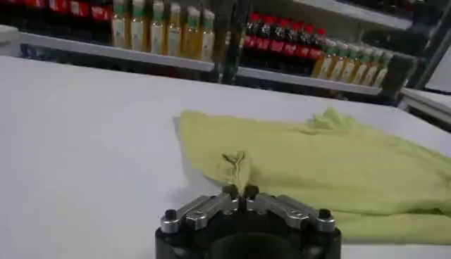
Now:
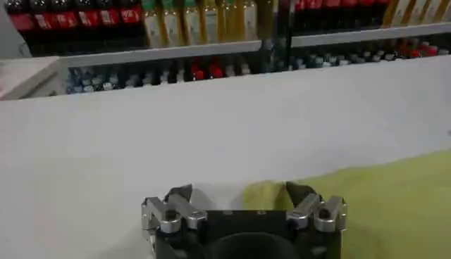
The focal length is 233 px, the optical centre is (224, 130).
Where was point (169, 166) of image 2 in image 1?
[99, 118]
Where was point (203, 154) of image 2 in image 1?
[129, 116]
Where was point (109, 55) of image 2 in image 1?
[71, 42]
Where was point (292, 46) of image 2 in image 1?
[238, 74]
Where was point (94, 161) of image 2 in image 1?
[37, 104]
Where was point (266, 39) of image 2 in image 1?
[218, 63]
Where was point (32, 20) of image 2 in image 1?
out of view
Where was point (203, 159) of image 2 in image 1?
[128, 119]
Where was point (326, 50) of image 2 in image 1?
[269, 86]
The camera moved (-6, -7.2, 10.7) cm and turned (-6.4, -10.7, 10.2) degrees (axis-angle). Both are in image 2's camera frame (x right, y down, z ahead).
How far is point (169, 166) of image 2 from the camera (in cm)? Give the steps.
Match in image 1: (99, 118)
Lens distortion: small
With the camera's turn undone = (99, 118) rotated by (6.4, 10.7, -10.2) degrees = (147, 111)
Shift in y = 111 - 166 = -55 px
Pixels from centre = 111 - 130 = -19 px
Depth = (focal length * move down - pixels from centre * move ahead) / shift = (233 * (-7.2) - (-19) * 10.7) / (-55) = (-1677.6 - (-203.3)) / (-55) = -1474.3 / (-55) = 26.8 cm
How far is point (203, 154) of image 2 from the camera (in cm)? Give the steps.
Match in image 1: (129, 116)
Lens distortion: small
With the camera's turn undone = (129, 116) rotated by (6.4, 10.7, -10.2) degrees = (173, 104)
Shift in y = 104 - 154 = -50 px
Pixels from centre = 104 - 130 = -26 px
Depth = (focal length * move down - pixels from centre * move ahead) / shift = (233 * (-7.2) - (-26) * 10.7) / (-50) = (-1677.6 - (-278.2)) / (-50) = -1399.4 / (-50) = 28.0 cm
